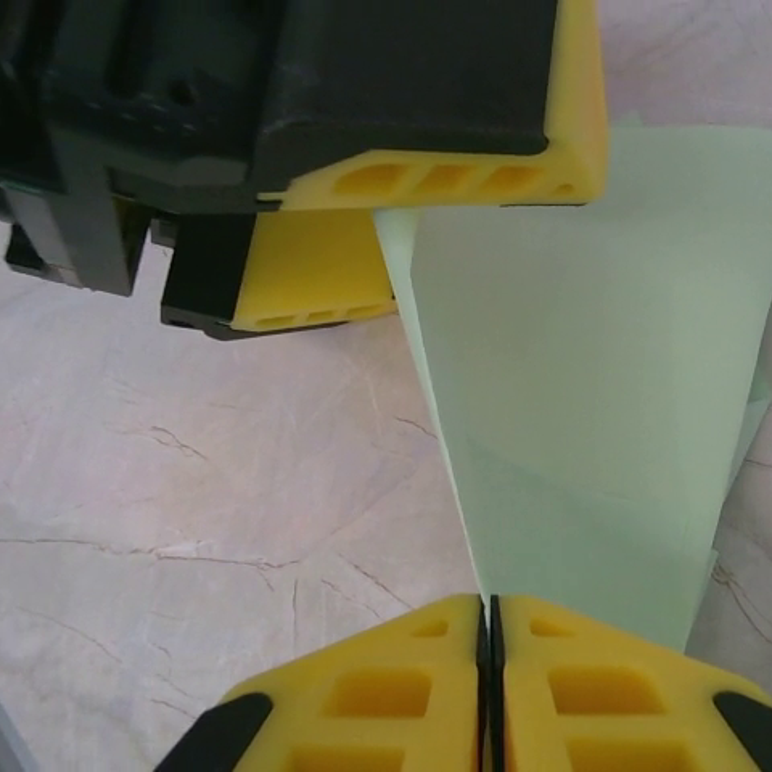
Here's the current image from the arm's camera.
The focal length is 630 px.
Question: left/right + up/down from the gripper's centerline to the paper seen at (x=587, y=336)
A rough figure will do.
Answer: Right by 2 cm, then up by 2 cm.

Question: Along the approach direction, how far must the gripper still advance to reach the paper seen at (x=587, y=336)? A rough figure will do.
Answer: 6 cm.

